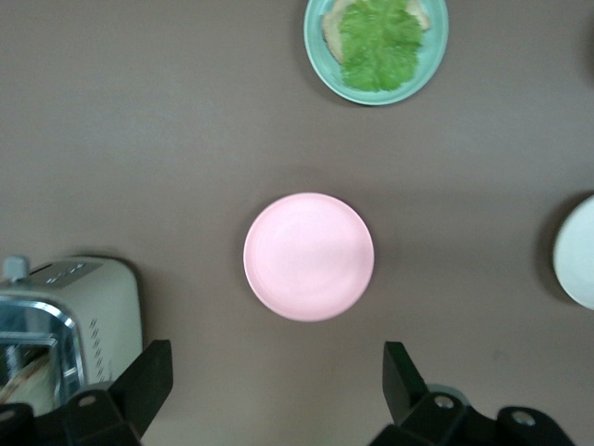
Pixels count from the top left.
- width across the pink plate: 8.0 in.
